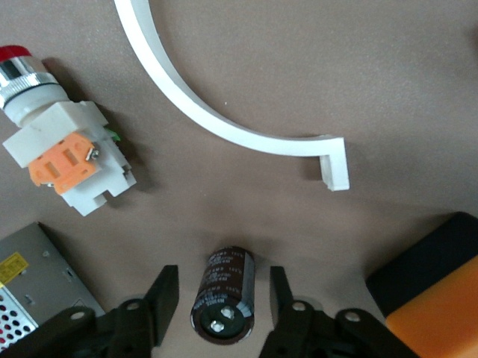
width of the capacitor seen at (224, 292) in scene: 0.03 meters
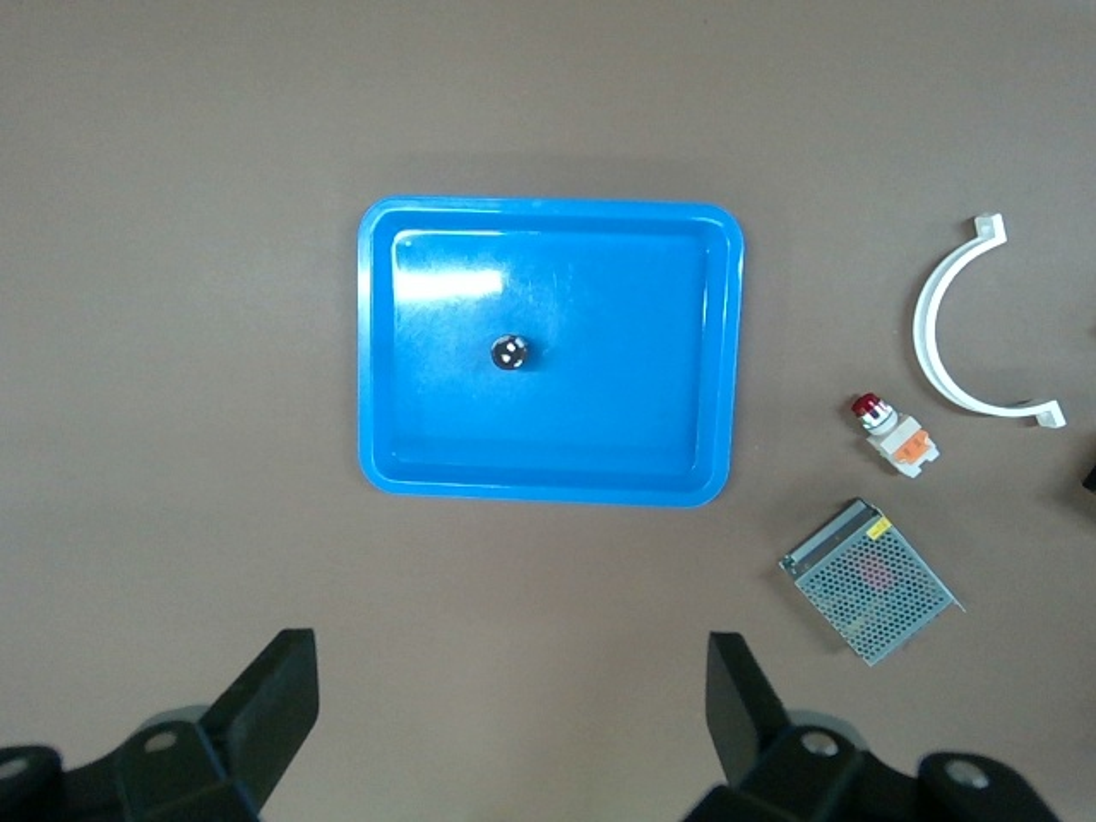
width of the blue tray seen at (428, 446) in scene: 0.34 meters
